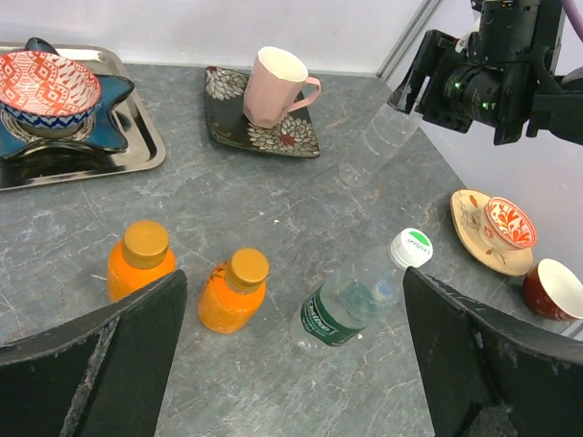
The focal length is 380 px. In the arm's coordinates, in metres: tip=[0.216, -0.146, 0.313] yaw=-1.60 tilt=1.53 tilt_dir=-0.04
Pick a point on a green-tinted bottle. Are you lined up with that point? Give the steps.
Green-tinted bottle: pixel (347, 303)
Going straight down, the gripper lands at: (180, 419)
Offset right in the picture ≈ 0.120 m
Offset up in the picture ≈ 0.088 m
Picture right, in the arm's axes = (cos(yaw), sin(yaw)) = (cos(-1.60), sin(-1.60)) = (-0.029, -1.000)
Picture up, in the arm's axes = (-sin(yaw), cos(yaw)) = (1.000, -0.029)
Move = offset right * picture right + offset up * picture up = 0.120 * (-0.029, -1.000) + 0.088 * (1.000, -0.029) = (0.085, -0.123) m
Target = tip + move = (0.216, -0.146) + (0.085, -0.123) = (0.301, -0.269) m
Length of the move = sqrt(0.085^2 + (-0.123)^2) = 0.150 m
Lined up (within 0.02 m)? 0.150 >= 0.02, so no
